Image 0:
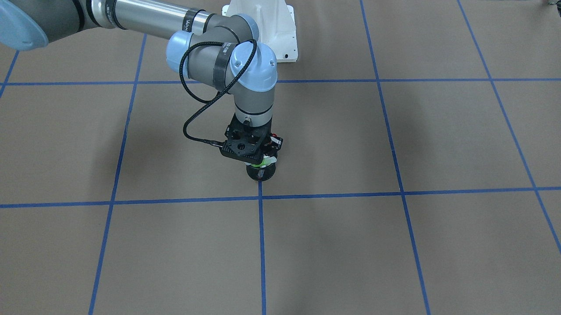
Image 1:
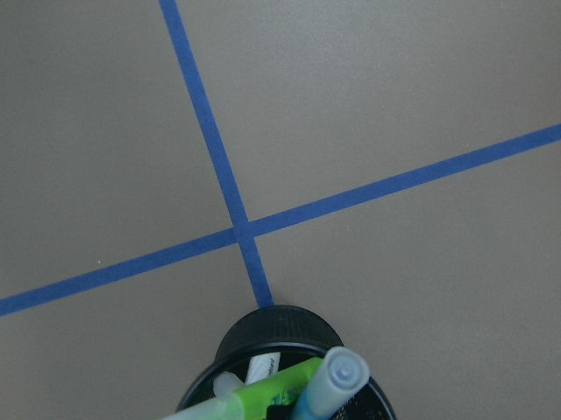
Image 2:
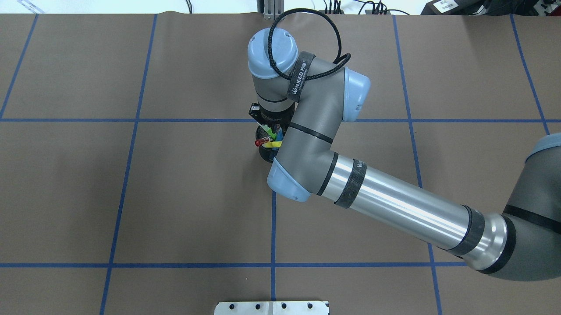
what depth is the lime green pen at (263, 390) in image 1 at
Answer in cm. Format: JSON {"value_cm": 12.7}
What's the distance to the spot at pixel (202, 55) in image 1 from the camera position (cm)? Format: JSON {"value_cm": 25.6}
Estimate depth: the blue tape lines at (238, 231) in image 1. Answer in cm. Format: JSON {"value_cm": 25.0}
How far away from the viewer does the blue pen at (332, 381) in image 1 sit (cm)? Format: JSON {"value_cm": 11.0}
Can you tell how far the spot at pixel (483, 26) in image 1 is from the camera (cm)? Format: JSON {"value_cm": 25.9}
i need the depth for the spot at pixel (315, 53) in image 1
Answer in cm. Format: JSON {"value_cm": 25.7}
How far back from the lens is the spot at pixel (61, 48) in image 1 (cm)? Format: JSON {"value_cm": 25.6}
